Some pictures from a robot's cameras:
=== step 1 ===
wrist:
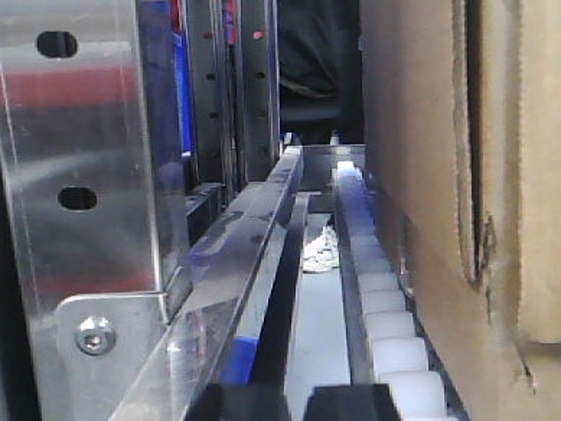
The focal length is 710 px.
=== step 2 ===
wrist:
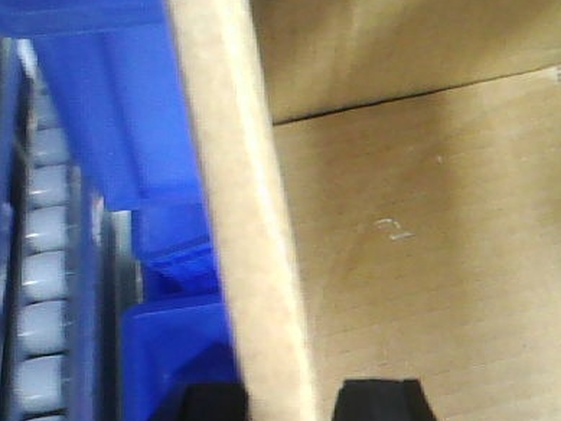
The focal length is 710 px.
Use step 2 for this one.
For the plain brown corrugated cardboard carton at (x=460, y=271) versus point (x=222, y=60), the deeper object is the plain brown corrugated cardboard carton at (x=460, y=271).
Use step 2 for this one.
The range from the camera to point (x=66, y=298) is 48 centimetres.
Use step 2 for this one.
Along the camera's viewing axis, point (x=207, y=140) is 10 centimetres out.
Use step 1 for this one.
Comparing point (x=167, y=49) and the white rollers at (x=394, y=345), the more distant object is the white rollers at (x=394, y=345).
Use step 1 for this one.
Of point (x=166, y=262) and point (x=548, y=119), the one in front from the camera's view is point (x=548, y=119).
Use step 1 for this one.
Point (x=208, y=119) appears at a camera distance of 84 centimetres.
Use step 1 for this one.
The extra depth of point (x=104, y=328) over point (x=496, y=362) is 4 centimetres.
